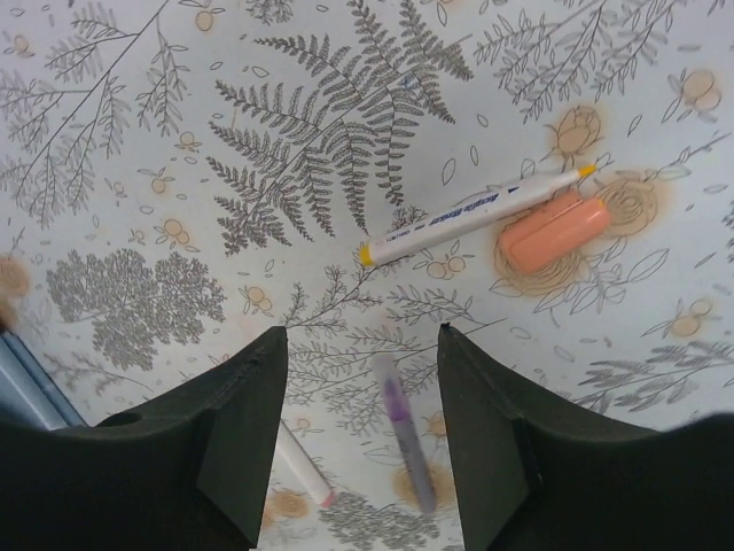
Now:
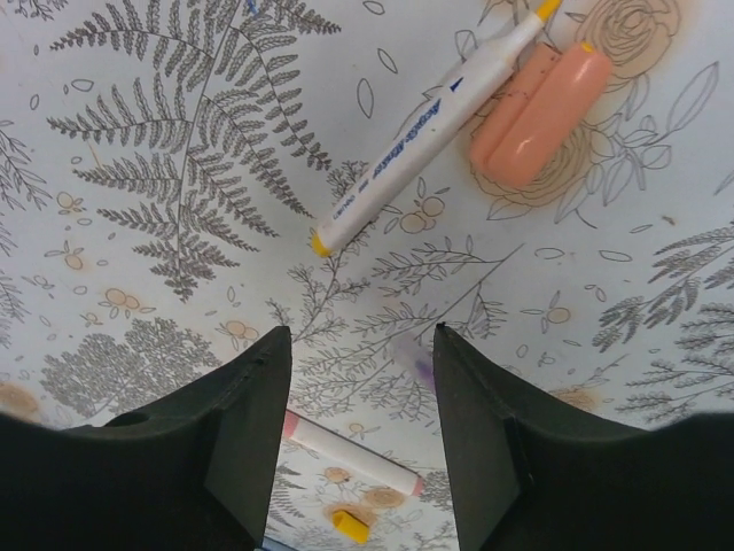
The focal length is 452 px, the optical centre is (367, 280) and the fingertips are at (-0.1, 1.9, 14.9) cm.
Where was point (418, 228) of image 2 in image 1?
[438, 275]
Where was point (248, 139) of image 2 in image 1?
[354, 160]
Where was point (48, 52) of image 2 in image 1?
[251, 42]
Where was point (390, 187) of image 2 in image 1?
[440, 236]
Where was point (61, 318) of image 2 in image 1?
[112, 225]
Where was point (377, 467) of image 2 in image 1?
[303, 469]
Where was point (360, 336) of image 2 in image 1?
[351, 342]
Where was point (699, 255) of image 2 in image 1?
[618, 377]
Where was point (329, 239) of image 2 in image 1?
[377, 254]
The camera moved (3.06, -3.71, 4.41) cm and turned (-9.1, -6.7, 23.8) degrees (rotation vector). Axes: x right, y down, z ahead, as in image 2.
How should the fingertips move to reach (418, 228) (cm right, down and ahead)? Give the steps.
In image 1: (438, 275)
Lens distortion: small
With the camera's turn undone = (438, 275) rotated by (9.1, 6.7, -23.8) degrees = (470, 163)
Parallax in y = 163 - 228 = -65 px
Pixels from centre = 163 - 280 = -117 px
Depth = (focal length * move down - pixels from centre * move ahead) / parallax = (452 * (-3.71) - (-117) * 4.41) / (-65) = (-1676.92 - (-515.97)) / (-65) = -1160.95 / (-65) = 17.9 cm
Right of the camera = (x - centre x) * depth / focal length = (418 - 367) * 17.9 / 452 = 2.0 cm
Down from the camera = (y - centre y) * depth / focal length = (228 - 280) * 17.9 / 452 = -2.1 cm
Offset = (right, down, depth) - fingertips = (2.0, -2.1, 17.9) - (-0.1, 1.9, 14.9) = (2.1, -4.0, 3.0) cm
Between the fingers? no
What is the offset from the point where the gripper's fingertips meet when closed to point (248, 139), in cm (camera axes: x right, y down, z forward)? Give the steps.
In image 1: (354, 160)
Lens distortion: small
With the camera's turn undone = (354, 160) rotated by (9.1, 6.7, -23.8) degrees = (341, 87)
Parallax in x = 341 - 248 = 93 px
Pixels from centre = 341 - 367 = -26 px
Depth = (focal length * move right - pixels from centre * move ahead) / parallax = (452 * 3.06 - (-26) * 4.41) / 93 = (1383.12 - (-114.66)) / 93 = 1497.78 / 93 = 16.1 cm
Right of the camera = (x - centre x) * depth / focal length = (248 - 367) * 16.1 / 452 = -4.2 cm
Down from the camera = (y - centre y) * depth / focal length = (139 - 280) * 16.1 / 452 = -5.0 cm
Offset = (right, down, depth) - fingertips = (-4.2, -5.0, 16.1) - (-0.1, 1.9, 14.9) = (-4.1, -6.9, 1.2) cm
Between the fingers? no
